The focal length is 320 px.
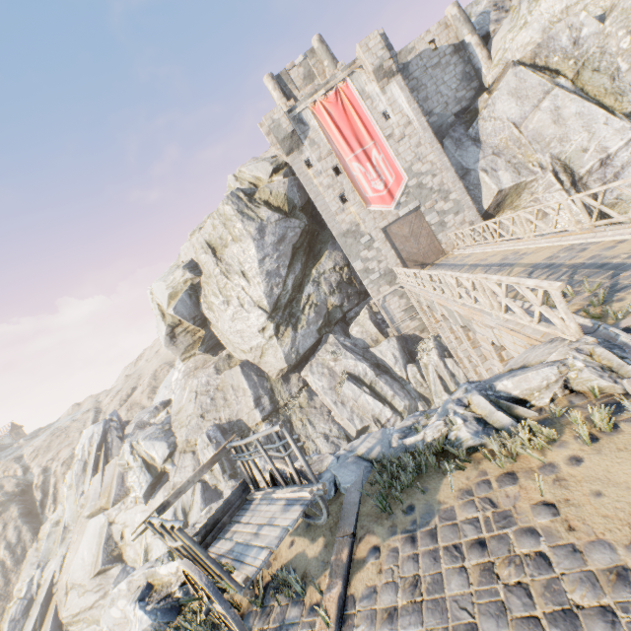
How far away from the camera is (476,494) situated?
379 cm

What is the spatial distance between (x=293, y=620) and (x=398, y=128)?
24517mm

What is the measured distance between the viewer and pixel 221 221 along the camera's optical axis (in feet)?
83.3

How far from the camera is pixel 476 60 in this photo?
22.3m

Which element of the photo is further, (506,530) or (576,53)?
(576,53)

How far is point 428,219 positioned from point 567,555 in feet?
71.2

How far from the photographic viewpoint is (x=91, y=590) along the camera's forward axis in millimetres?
22094

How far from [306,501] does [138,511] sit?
88.5 ft

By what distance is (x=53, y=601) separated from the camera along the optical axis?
76.1 ft

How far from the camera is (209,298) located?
27.2 m

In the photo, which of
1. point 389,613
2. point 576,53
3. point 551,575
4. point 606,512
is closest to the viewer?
point 551,575

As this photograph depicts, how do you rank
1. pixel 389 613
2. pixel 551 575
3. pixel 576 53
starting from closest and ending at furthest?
1. pixel 551 575
2. pixel 389 613
3. pixel 576 53

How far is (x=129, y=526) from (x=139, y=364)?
183 ft

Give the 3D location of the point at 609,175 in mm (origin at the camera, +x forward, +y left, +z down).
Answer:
(17734, -16543, -7842)

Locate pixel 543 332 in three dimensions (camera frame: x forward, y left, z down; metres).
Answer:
(5.82, -4.21, 0.32)

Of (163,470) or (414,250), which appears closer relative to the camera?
(414,250)

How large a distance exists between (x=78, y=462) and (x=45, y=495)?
33.5ft

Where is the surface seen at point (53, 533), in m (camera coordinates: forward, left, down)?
(28.09, 23.31, 19.45)

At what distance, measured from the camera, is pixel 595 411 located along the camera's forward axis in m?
3.62

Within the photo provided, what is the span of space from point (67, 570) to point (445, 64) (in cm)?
4676

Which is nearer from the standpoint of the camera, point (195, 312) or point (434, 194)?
point (434, 194)

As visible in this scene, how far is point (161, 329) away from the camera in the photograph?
30.5 meters

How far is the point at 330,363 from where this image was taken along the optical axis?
76.9 ft
